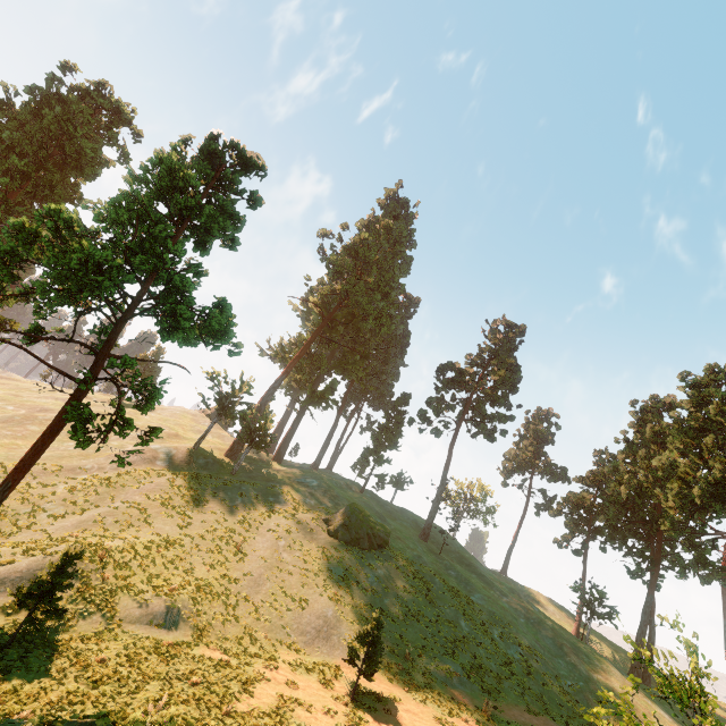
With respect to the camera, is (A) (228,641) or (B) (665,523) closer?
(A) (228,641)

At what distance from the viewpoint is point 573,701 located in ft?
85.3

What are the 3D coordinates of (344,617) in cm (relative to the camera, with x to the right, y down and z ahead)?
(-120, 1636, 2331)

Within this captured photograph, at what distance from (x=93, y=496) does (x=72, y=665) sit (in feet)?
55.6

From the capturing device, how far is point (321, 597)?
79.3 feet

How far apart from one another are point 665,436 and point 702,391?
8.38 m

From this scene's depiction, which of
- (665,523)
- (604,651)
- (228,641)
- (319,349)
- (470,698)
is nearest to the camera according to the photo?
(228,641)

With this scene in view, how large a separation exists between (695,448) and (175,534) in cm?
4441

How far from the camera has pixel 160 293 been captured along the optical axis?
15.0m

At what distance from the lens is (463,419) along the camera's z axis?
2028 inches

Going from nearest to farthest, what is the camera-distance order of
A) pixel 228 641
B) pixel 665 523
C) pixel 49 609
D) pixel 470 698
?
pixel 49 609
pixel 228 641
pixel 470 698
pixel 665 523

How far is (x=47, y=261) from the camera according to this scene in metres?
13.2

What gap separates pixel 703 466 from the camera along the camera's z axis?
32.2 m

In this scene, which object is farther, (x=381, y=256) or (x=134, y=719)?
(x=381, y=256)

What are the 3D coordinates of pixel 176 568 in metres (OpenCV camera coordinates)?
(-11.18, 12.34, 21.75)

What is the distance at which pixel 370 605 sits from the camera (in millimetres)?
26391

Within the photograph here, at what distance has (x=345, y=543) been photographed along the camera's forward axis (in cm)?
3175

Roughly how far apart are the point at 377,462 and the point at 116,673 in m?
39.6

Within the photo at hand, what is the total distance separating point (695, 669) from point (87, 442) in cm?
2112

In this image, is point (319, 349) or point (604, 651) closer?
point (604, 651)

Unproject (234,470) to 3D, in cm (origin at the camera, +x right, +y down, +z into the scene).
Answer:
(-1382, 1151, 3897)

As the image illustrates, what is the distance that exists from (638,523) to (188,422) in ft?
203

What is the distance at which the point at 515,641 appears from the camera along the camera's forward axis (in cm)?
2917
